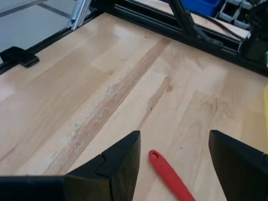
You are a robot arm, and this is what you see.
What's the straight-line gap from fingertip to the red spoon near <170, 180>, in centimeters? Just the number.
13.2
